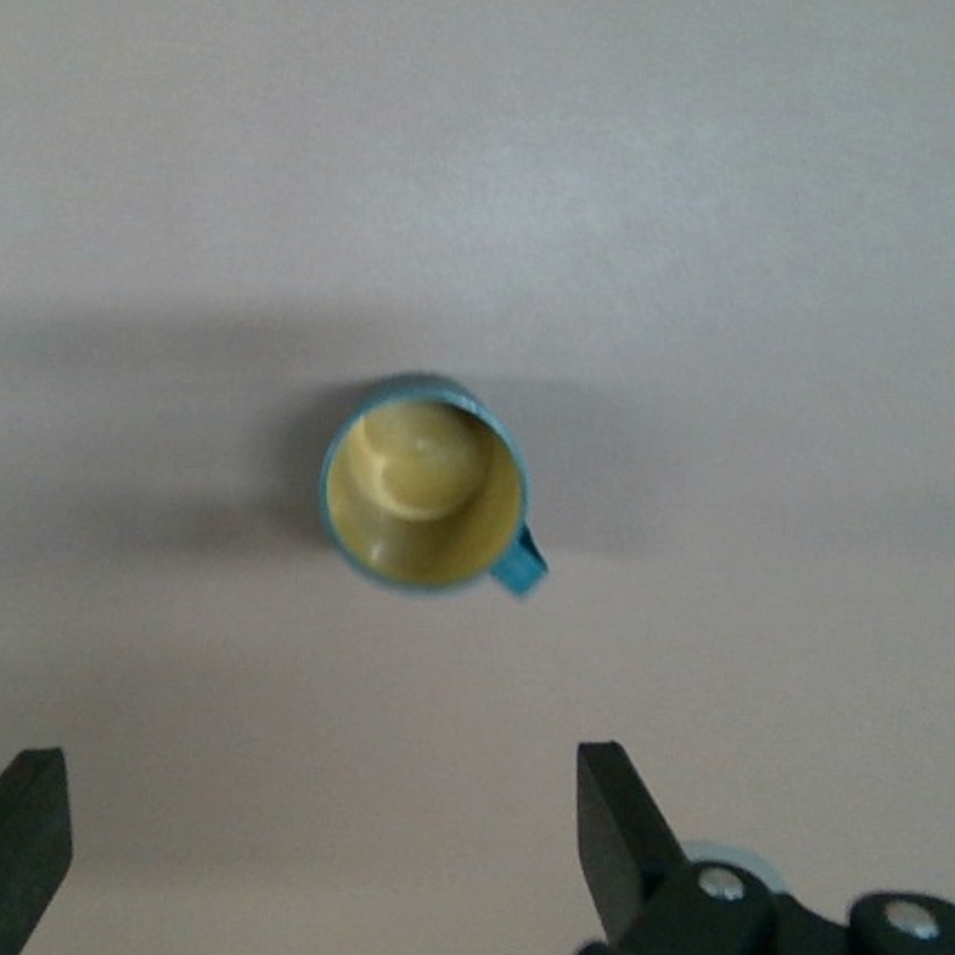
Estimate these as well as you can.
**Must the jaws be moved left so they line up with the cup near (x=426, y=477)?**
no

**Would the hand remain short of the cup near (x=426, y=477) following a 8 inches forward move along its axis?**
yes

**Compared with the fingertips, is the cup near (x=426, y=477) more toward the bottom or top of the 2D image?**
top

